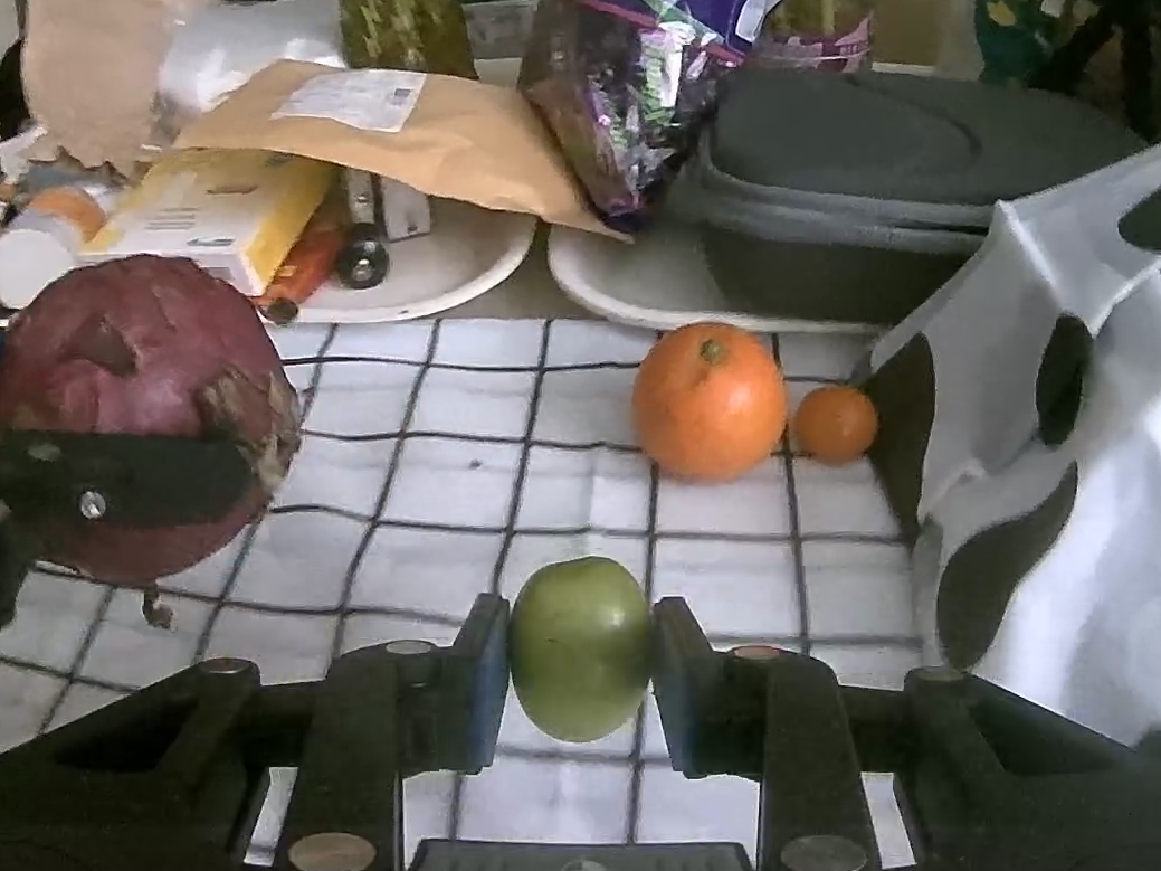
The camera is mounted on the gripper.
For reaching the orange @ x=712, y=405, does the green apple go up or down in the picture?
=> up
From the camera's point of view, does the green apple need to move closer or farther to get to the tiny tangerine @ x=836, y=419?
=> farther
which direction does the tiny tangerine need to be dragged to reach the green apple, right or left?
=> left
in terms of distance from the camera, is the orange @ x=712, y=405 farther or closer than the green apple?
=> farther
Is the width of the orange @ x=712, y=405 too great for fingers that open to 10 cm? Yes or no?
=> No.
Which is it in the photo: is the tiny tangerine up or down from the green apple?
=> up
